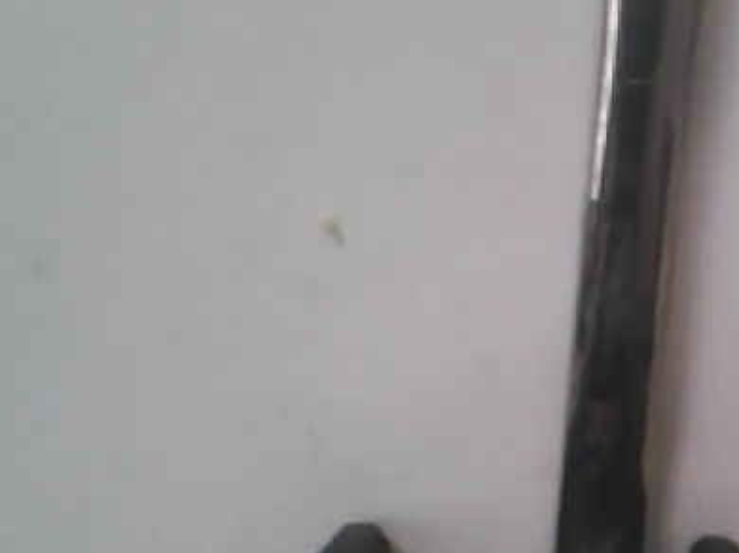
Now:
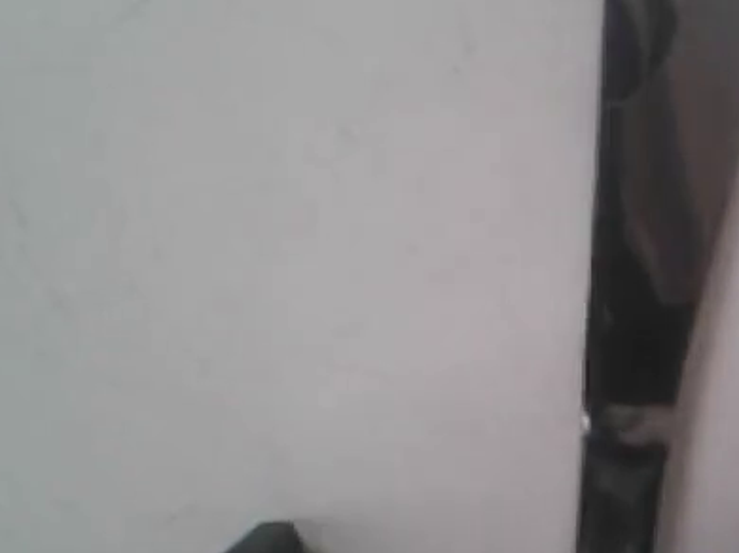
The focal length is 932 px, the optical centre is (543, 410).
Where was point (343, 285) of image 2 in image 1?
out of view
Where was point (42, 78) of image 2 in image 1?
out of view
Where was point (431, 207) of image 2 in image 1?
out of view
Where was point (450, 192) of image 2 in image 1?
out of view
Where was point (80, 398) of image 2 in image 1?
out of view
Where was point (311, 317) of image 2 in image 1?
out of view
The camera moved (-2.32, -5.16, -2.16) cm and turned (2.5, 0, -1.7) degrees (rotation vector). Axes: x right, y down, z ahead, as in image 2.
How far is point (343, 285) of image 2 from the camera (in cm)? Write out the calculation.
Match in image 1: out of view, so can't triangulate
Depth ≈ 12.1 cm
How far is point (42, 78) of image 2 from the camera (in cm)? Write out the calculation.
Match in image 1: out of view, so can't triangulate
Depth ≈ 11.5 cm
